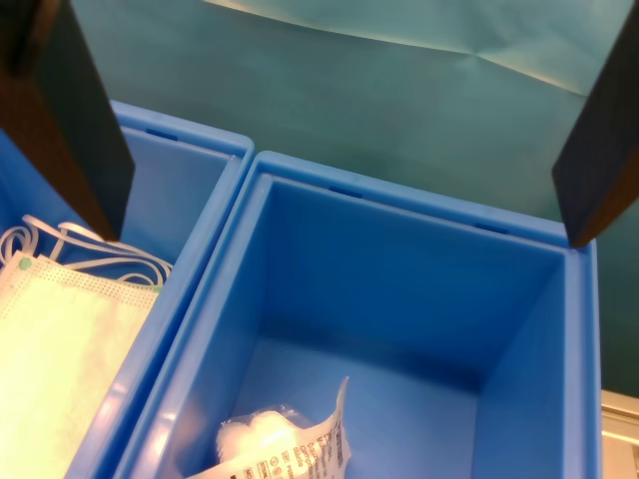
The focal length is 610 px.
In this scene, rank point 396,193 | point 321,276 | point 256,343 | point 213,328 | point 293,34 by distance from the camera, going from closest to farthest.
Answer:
1. point 213,328
2. point 396,193
3. point 321,276
4. point 256,343
5. point 293,34

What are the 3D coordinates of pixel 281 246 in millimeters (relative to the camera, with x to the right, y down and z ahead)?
(-21, 4, 308)

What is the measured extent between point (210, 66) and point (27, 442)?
0.262 metres

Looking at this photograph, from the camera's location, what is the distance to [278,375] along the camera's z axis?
0.346 metres

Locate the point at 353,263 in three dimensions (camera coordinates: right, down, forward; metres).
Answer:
(0.016, 0.013, 0.307)

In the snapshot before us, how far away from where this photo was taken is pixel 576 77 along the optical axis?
0.382m

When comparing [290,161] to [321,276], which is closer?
[290,161]

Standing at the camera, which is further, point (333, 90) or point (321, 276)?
point (333, 90)

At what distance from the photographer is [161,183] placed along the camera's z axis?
304mm

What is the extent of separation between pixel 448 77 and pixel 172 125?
0.196m

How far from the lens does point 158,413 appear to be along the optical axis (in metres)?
0.204

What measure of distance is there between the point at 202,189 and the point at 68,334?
0.369ft

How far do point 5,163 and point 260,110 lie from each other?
0.583 ft

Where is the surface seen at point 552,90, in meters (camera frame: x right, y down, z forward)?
(0.144, -0.093, 0.389)

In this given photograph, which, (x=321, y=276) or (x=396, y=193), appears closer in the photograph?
(x=396, y=193)

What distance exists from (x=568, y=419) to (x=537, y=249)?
0.251 ft

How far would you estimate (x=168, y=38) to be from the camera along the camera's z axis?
0.421 meters

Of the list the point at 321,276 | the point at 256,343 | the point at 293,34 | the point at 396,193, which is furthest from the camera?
the point at 293,34

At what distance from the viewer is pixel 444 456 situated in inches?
13.07

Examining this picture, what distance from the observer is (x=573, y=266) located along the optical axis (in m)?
0.267

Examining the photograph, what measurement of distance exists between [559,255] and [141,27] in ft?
1.015

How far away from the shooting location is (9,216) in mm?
354

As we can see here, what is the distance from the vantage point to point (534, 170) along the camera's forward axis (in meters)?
0.432
